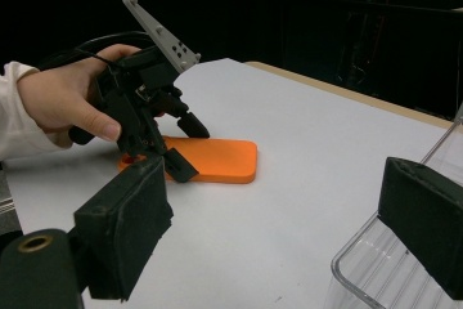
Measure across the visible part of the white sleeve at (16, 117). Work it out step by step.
True size ≈ 8.8 cm
Endpoints: (5, 64), (25, 155)
Size in the image = √((25 - 5)² + (155 - 64)²) = 93 px
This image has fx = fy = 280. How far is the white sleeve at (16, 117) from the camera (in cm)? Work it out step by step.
Depth = focal length · true size / size in the image = 280 · 8.8 / 93 = 26.5 cm
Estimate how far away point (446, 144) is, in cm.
26.1
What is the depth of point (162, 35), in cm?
23.6
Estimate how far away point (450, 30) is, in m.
1.489
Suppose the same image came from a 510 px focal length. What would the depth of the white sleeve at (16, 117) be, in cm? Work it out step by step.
Depth = focal length · true size / size in the image = 510 · 8.8 / 93 = 48.3 cm
